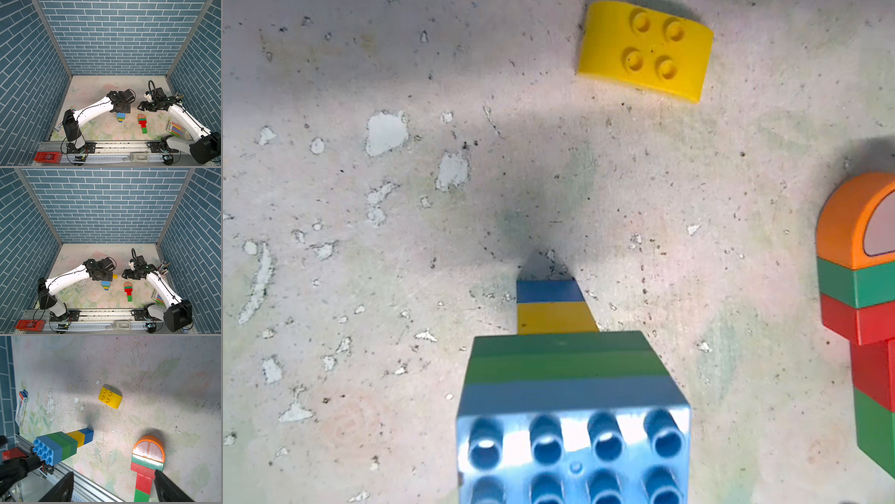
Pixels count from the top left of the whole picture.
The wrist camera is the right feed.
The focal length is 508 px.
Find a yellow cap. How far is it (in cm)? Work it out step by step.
Pixel: (644, 52)
Opposite edges: (584, 33), (707, 64)
Span in the image = √((707 - 584)² + (64 - 33)²) = 127 px
Real span ≈ 6.0 cm
Depth = focal length · real span / span in the image = 508 · 6.0 / 127 = 24.0 cm
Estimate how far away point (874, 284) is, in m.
0.254
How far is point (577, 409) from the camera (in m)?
0.135
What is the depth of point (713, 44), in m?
0.258
